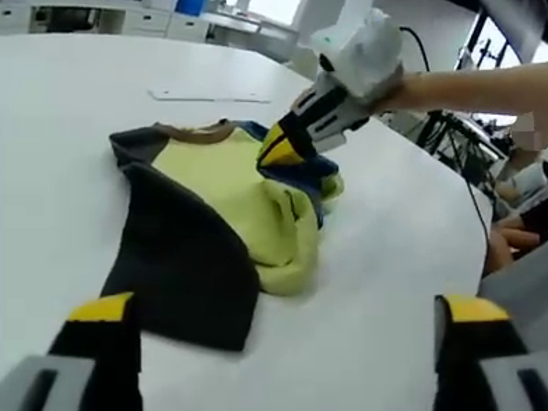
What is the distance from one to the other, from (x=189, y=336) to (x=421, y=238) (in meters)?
0.35

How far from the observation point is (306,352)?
0.20 meters

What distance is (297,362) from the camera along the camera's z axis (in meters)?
0.20

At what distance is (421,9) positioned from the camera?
154.02 inches

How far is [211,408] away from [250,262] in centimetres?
12.4

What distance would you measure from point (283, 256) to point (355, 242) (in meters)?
0.12

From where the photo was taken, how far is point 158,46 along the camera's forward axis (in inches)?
31.87

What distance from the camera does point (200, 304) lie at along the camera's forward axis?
0.20 metres

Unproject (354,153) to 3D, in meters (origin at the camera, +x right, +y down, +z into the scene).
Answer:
(0.166, -0.107, 0.587)

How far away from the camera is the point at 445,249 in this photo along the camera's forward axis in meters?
0.40

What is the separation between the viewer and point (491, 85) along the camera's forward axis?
0.23m

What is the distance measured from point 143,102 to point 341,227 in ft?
1.24

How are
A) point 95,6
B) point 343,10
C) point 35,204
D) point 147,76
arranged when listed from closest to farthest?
point 35,204, point 147,76, point 95,6, point 343,10

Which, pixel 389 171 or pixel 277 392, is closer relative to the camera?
pixel 277 392

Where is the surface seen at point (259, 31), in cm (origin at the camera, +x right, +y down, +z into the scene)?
(-16.4, -177.5, 265.4)

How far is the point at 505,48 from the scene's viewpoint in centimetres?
123.2

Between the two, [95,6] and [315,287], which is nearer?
[315,287]

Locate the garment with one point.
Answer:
[221,218]
